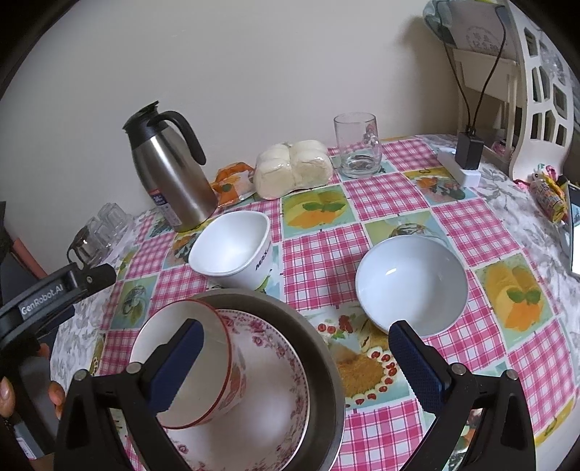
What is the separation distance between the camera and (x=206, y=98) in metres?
0.408

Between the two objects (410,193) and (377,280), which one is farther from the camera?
(410,193)

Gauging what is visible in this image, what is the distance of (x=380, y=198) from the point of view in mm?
340

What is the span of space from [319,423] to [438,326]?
130mm

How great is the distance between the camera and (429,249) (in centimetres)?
20.7

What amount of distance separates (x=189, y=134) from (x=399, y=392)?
461mm

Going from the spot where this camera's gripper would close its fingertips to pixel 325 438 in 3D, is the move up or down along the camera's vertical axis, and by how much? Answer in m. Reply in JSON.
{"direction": "down", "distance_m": 0.092}

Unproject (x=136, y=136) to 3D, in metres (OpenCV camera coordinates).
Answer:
(-0.290, -0.219, 0.289)

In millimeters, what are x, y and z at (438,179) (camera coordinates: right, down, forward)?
(274, -143, 341)

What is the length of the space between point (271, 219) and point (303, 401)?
0.952 ft

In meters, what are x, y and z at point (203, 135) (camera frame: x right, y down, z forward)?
(-0.230, -0.305, 0.475)

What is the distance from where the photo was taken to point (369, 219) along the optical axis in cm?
31.7

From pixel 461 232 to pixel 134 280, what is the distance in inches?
23.45

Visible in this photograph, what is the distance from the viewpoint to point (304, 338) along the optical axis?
173 mm

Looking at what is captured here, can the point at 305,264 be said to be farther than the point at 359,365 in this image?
Yes

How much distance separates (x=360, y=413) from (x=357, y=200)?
30.6cm

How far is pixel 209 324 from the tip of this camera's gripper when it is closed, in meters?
0.084

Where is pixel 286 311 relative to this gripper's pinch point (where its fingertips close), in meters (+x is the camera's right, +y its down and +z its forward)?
(-0.008, 0.013, 0.062)

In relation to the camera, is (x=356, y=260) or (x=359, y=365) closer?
(x=359, y=365)

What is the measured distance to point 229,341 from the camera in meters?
0.144

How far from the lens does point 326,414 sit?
12.9 cm

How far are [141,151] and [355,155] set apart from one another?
15.78 inches

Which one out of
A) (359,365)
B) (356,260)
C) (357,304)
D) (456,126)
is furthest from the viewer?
(456,126)

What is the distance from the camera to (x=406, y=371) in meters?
0.081

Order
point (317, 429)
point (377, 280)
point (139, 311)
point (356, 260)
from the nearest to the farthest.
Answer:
point (317, 429) → point (377, 280) → point (356, 260) → point (139, 311)

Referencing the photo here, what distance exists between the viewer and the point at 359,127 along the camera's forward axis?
1.050ft

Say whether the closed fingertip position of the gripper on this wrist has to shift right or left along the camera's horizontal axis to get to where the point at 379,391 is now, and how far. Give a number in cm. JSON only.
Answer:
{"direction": "right", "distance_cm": 8.0}
